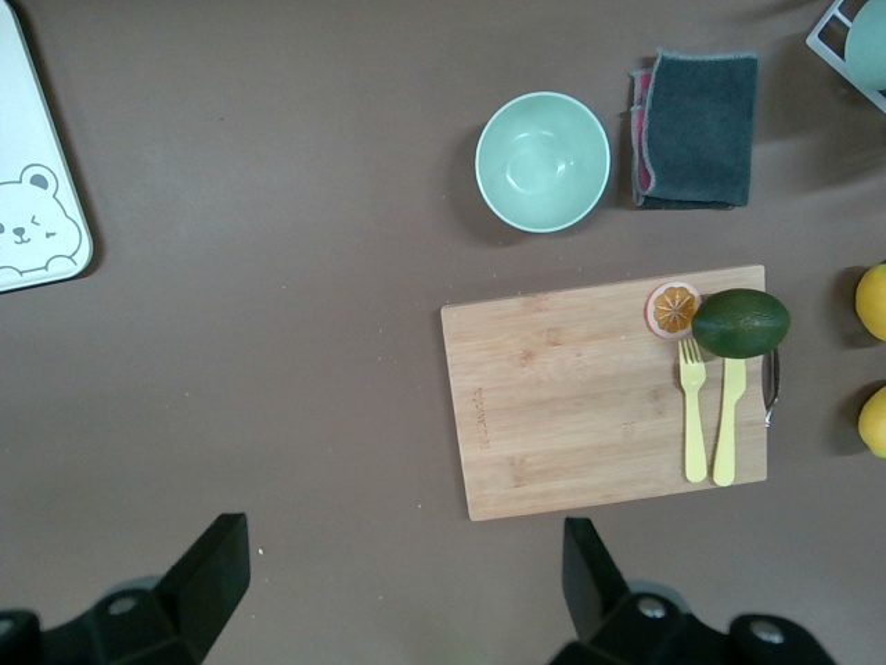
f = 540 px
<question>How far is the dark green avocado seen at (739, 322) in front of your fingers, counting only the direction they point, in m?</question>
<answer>0.327</answer>
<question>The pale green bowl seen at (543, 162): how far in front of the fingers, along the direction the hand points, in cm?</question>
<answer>37.1</answer>
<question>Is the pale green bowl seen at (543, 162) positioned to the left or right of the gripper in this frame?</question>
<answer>right</answer>
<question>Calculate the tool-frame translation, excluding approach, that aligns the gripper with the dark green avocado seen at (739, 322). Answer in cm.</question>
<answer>right: 28.2; up: 3.4</answer>
